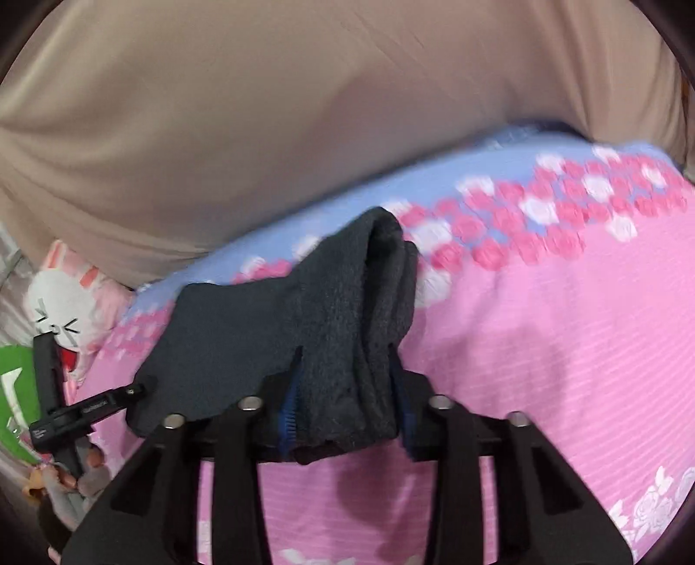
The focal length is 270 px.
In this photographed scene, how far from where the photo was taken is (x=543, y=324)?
11.3cm

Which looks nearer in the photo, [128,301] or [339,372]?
[339,372]

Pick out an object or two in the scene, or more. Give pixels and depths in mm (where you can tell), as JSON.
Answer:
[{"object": "white rabbit pillow", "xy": [61, 304]}, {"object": "pants", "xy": [339, 313], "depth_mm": 115}]

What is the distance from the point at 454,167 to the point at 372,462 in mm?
251

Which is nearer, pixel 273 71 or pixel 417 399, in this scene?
pixel 417 399

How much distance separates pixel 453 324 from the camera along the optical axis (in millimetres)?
141

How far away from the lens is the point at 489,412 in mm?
101

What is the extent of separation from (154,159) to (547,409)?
0.382 metres

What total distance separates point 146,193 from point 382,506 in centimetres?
39.0

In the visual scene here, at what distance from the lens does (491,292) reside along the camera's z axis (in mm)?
140

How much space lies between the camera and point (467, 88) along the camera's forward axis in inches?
6.61

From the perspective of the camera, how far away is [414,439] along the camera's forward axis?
0.068 metres

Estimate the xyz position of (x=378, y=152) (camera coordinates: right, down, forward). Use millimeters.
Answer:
(33, -131, 240)

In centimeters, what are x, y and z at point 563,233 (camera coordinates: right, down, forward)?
(14.7, -3.5, 13.5)

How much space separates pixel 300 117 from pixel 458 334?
0.682 ft

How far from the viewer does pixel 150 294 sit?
0.416 m

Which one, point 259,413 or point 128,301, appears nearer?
point 259,413

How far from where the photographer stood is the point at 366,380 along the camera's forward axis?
0.100m
